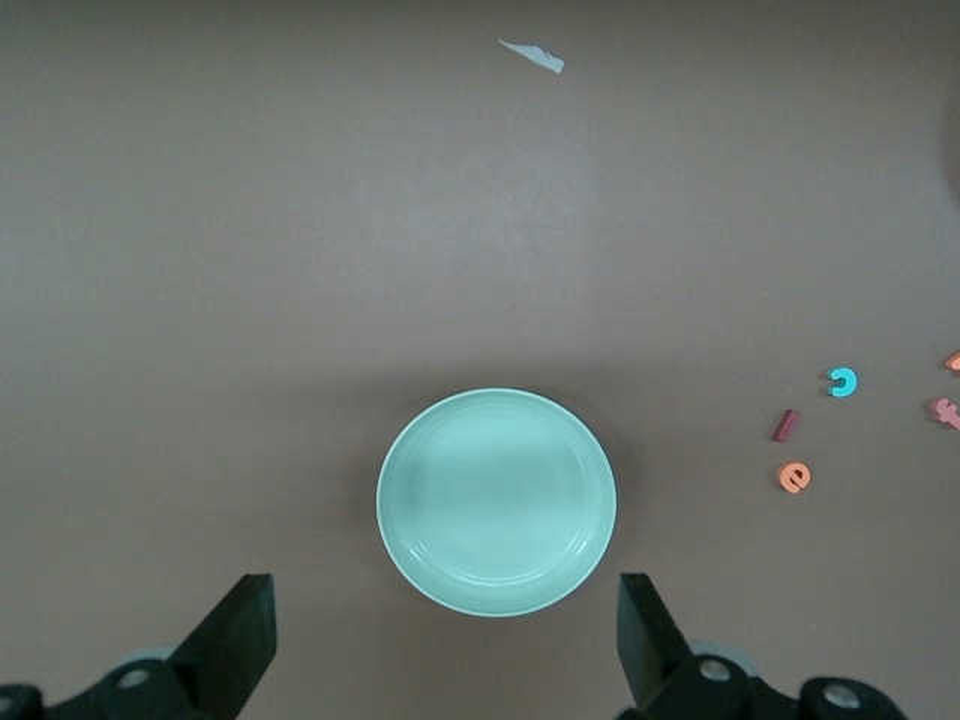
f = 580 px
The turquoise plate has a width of 20 cm.
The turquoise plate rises 2 cm from the table.
